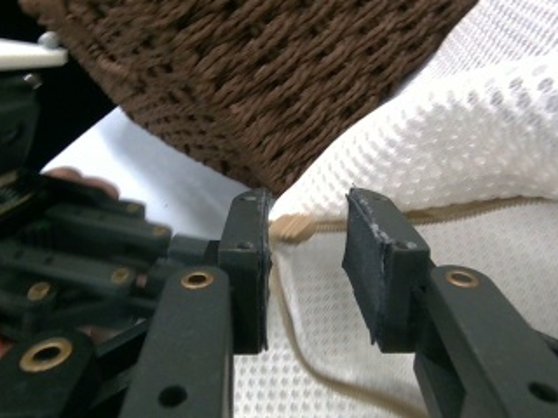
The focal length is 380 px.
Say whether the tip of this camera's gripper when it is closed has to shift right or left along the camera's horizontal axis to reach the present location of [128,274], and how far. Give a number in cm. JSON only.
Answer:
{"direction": "left", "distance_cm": 5.9}

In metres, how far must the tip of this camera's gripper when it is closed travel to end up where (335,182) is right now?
0.018

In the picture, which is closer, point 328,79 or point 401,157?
point 401,157

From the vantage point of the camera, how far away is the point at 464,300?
6.4 centimetres

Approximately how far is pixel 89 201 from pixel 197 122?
67 millimetres

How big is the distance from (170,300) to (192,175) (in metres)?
0.204

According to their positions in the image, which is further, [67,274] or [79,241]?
[79,241]

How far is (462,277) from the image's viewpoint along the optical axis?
7.2 centimetres

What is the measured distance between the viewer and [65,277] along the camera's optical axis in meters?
0.115

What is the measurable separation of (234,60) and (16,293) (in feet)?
0.360

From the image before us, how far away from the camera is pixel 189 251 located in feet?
0.464

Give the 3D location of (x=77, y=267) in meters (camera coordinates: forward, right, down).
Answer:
(0.118, -0.063, 0.018)

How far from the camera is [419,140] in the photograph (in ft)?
0.332

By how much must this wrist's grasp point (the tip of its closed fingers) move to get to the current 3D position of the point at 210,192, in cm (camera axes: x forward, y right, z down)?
(12.8, -5.4, -1.9)

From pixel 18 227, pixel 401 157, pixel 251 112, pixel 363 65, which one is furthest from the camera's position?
pixel 363 65

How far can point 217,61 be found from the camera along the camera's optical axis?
0.147 meters

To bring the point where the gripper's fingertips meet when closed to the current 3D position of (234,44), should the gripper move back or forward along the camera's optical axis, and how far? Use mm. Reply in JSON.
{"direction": "forward", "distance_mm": 37}

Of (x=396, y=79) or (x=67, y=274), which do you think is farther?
(x=396, y=79)

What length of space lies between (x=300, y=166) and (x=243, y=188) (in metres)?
0.051

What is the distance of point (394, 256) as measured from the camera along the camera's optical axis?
0.072 m

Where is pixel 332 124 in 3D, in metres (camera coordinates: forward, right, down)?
(0.187, 0.026, -0.042)

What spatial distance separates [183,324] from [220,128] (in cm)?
12.7

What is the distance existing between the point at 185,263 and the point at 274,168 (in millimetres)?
64

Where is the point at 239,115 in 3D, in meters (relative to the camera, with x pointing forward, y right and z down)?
(0.161, -0.016, -0.040)

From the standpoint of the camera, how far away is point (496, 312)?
0.062 m

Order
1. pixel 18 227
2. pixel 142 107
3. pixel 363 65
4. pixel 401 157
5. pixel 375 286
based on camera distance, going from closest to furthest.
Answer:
pixel 375 286
pixel 401 157
pixel 18 227
pixel 363 65
pixel 142 107

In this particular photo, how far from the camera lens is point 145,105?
0.824 feet
